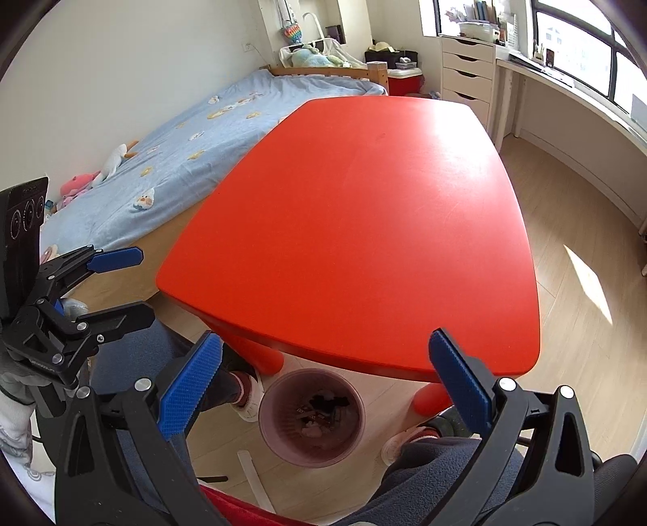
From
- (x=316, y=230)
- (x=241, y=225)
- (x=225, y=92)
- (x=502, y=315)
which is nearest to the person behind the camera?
(x=502, y=315)

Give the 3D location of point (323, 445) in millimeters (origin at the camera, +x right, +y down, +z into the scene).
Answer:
(1, 454, 497)

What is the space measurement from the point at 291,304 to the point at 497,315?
0.219 meters

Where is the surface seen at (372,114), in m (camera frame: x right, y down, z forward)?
(0.124, -0.369, 0.538)

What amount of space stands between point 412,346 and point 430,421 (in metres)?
0.425

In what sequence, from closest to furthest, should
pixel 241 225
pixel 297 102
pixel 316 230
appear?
pixel 316 230, pixel 241 225, pixel 297 102

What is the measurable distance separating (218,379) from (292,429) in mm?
262

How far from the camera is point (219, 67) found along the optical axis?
124.1 centimetres

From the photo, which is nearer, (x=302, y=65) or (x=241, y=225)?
(x=241, y=225)

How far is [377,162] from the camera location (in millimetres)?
397

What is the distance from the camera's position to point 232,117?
38.43 inches

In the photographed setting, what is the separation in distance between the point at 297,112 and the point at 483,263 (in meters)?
0.641

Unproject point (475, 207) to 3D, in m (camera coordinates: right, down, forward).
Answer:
(0.214, -0.077, 0.297)

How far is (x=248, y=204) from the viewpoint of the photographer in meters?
0.386

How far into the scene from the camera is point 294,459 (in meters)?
0.374

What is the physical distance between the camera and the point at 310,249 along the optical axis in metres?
0.304

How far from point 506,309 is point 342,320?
177 millimetres

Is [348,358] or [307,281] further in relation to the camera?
[307,281]

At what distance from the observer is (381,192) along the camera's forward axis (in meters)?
0.346

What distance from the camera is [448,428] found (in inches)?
16.64

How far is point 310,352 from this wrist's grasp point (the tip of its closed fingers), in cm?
11.6

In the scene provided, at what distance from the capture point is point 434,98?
1548 millimetres

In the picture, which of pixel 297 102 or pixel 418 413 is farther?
pixel 297 102

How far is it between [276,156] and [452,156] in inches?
13.50

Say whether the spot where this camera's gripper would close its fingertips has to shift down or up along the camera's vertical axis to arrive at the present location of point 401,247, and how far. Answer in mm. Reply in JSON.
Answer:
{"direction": "up", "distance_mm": 54}

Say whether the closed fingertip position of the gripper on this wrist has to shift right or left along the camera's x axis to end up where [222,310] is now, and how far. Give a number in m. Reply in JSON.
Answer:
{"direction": "left", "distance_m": 0.118}

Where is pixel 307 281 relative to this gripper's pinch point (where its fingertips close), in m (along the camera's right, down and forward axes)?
(-0.019, -0.015, 0.147)
